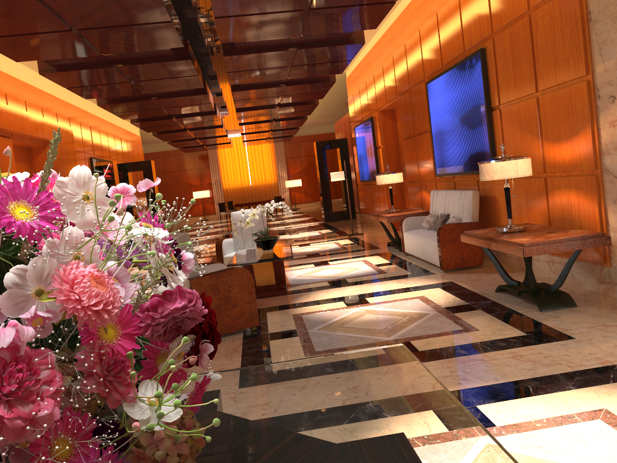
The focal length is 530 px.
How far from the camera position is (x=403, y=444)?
103cm

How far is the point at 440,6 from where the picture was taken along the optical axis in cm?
745

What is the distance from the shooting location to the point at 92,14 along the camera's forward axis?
5568 millimetres

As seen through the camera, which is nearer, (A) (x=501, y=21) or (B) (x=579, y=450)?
(B) (x=579, y=450)

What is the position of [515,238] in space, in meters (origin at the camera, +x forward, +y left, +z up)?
(4.45, -1.73, -0.24)

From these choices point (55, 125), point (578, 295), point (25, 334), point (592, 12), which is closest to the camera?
point (25, 334)

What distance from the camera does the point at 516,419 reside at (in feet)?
8.55

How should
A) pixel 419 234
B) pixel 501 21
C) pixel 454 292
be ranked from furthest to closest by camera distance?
pixel 419 234 > pixel 501 21 > pixel 454 292

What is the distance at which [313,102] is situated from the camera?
1388 centimetres

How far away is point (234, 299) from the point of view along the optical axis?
15.5ft

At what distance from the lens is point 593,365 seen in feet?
10.4

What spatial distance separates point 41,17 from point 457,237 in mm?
5156

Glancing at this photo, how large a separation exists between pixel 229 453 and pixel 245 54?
749 cm

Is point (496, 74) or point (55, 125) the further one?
point (55, 125)

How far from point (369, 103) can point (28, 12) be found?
8080 mm

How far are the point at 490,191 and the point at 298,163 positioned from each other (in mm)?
21565

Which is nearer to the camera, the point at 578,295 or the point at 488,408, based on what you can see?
the point at 488,408

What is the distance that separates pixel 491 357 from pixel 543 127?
2701 mm

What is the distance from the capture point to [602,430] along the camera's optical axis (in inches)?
94.9

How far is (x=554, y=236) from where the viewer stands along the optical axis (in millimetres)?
4332

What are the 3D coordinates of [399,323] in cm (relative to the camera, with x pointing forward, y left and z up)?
(451, -77, -96)

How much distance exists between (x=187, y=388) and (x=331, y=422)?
50 centimetres

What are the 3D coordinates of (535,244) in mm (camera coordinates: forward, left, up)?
(4133, -1761, -266)
